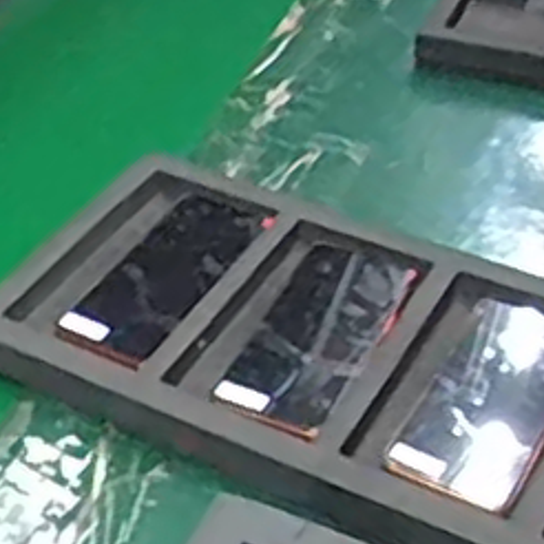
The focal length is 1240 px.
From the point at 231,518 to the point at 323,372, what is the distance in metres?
0.271

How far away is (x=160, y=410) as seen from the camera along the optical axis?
71.3cm

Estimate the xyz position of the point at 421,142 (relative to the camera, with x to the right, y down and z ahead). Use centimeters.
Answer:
(12.1, -10.5, 100.0)

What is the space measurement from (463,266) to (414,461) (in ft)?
0.576

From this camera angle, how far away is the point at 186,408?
712 millimetres

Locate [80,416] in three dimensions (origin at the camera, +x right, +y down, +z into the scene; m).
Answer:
(-0.115, 0.087, 0.747)

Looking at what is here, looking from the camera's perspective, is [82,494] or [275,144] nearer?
[82,494]

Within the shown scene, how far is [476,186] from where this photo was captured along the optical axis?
0.944 m

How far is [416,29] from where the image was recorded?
3.640 ft

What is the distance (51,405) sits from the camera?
0.752m

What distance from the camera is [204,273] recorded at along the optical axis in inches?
32.23

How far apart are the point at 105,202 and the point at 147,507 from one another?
0.267 metres

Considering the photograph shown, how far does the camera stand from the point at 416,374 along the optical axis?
2.467 feet

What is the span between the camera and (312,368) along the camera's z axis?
75.8 centimetres

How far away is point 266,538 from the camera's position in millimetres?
482

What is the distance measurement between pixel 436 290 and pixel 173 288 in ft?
0.568

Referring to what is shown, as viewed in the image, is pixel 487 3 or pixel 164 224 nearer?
pixel 164 224

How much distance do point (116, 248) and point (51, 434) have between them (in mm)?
156

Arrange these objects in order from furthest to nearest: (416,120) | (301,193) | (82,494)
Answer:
(416,120)
(301,193)
(82,494)

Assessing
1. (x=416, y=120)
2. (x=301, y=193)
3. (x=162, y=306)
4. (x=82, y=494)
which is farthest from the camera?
(x=416, y=120)

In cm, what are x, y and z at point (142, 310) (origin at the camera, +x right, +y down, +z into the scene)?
(-8.4, 2.5, 80.2)

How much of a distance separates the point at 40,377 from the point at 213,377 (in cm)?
10.6

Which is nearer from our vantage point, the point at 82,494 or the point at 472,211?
the point at 82,494
